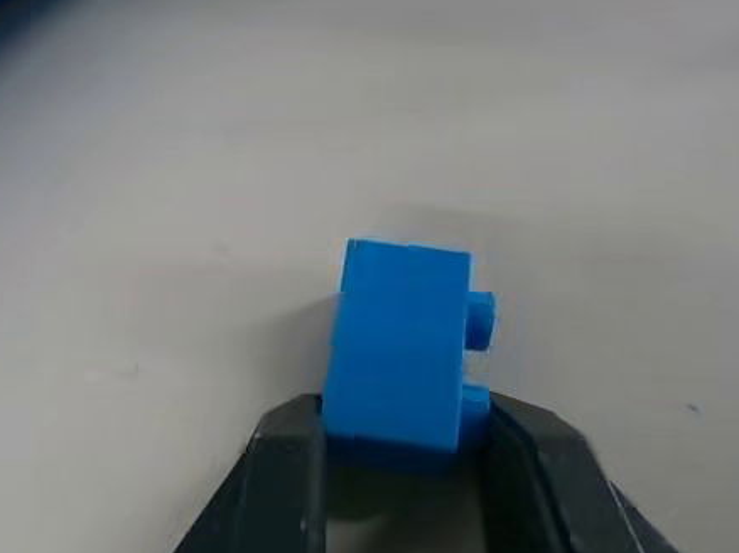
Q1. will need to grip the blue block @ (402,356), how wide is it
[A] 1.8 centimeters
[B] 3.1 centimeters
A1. A

